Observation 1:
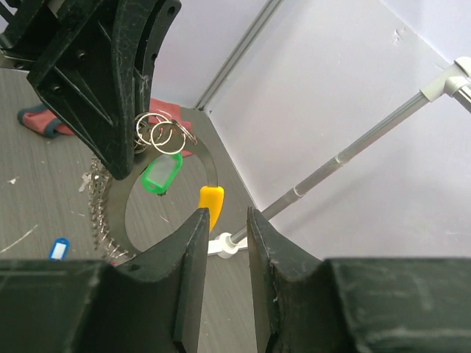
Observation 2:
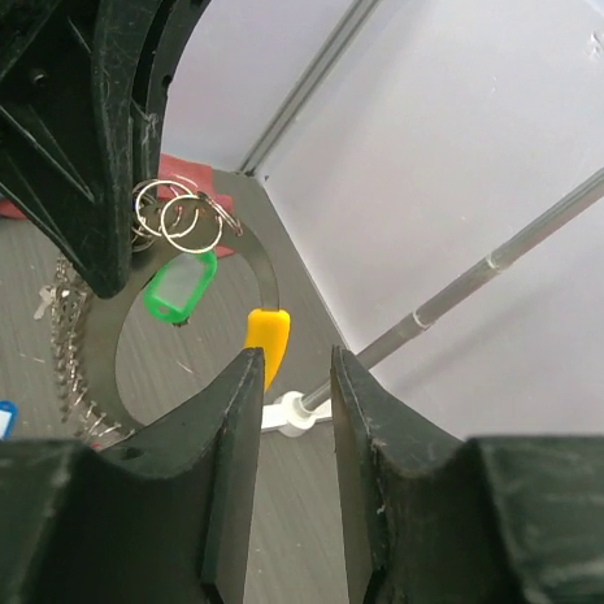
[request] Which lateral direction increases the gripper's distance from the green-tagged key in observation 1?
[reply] Right
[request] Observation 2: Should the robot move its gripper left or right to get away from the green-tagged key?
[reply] Right
